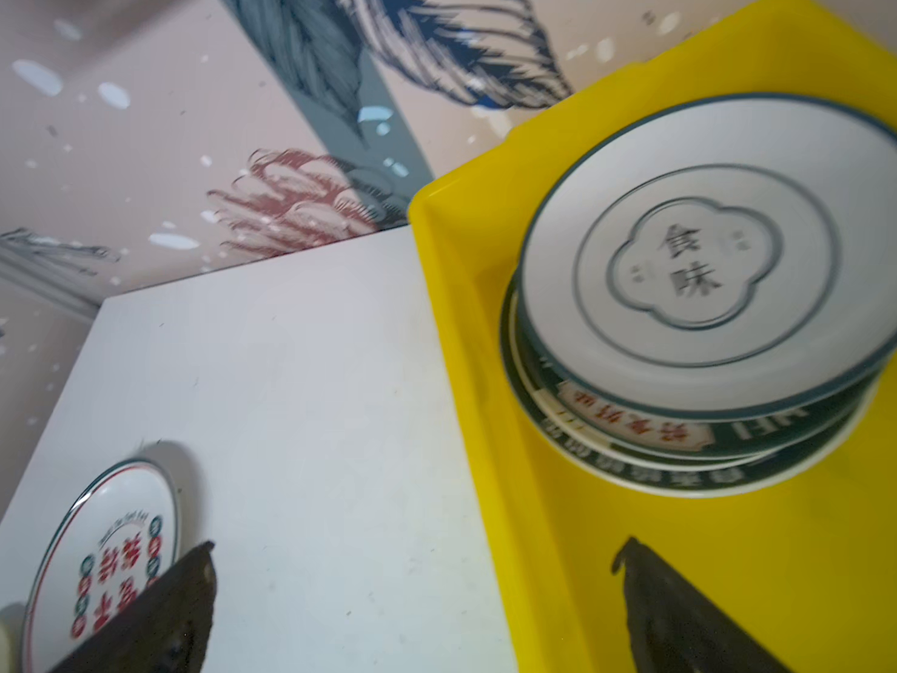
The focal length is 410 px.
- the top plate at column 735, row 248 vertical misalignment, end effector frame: 3.1 cm up
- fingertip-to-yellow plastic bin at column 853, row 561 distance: 23.3 cm
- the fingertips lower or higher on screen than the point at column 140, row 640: higher
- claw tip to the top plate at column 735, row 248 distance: 21.2 cm
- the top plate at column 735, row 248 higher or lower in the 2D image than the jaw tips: higher
